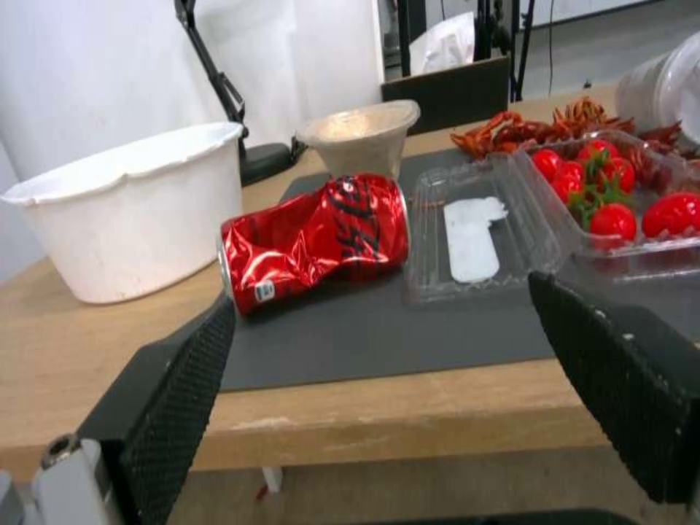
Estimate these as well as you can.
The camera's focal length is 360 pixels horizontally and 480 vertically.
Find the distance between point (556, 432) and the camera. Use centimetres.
It's about 16.8 centimetres away.
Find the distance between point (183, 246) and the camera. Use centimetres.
It's about 34.4 centimetres away.
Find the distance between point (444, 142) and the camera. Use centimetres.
It's about 58.8 centimetres away.
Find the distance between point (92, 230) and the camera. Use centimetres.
It's about 30.4 centimetres away.
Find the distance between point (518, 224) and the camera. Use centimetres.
It's about 28.6 centimetres away.
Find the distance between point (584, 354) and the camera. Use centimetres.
It's about 9.2 centimetres away.
